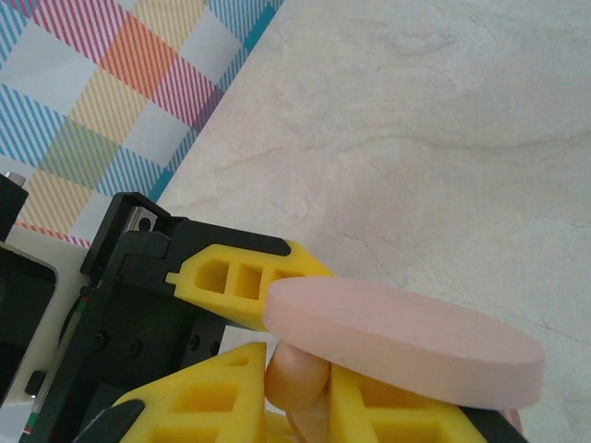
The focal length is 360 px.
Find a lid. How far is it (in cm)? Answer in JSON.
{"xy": [406, 342], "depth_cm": 6.1}
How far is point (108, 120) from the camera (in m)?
0.557
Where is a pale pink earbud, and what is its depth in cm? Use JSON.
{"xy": [295, 370], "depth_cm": 7.8}
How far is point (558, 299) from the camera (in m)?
0.264
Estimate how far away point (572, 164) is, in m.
0.286
